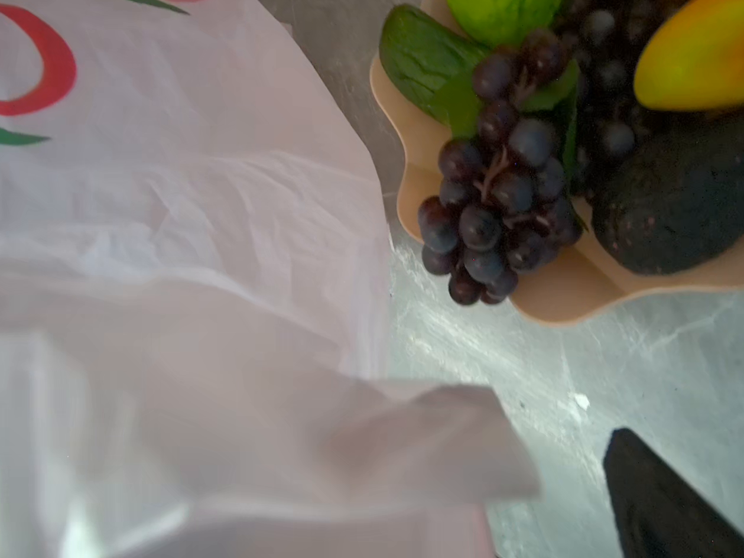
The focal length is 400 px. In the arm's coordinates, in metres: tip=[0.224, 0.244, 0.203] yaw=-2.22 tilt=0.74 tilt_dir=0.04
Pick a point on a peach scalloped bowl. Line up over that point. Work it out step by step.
Peach scalloped bowl: pixel (570, 302)
Where the gripper would land: (573, 325)
Error right in the image ~ 0.010 m
Error up in the image ~ 0.020 m
Image right, in the arm's axes = (cos(yaw), sin(yaw)) = (cos(-2.22), sin(-2.22)) = (-0.605, -0.797)
Image up, in the arm's axes = (-sin(yaw), cos(yaw)) = (0.797, -0.605)
Move = error right * image right + error up * image up = 0.010 * (-0.605, -0.797) + 0.020 * (0.797, -0.605) = (0.010, -0.020) m
Target = tip + move = (0.224, 0.244) + (0.010, -0.020) = (0.234, 0.224) m
Length of the move = sqrt(0.010**2 + (-0.020)**2) = 0.022 m
Lined up already (within 0.02 m)? 0.022 >= 0.02, so no
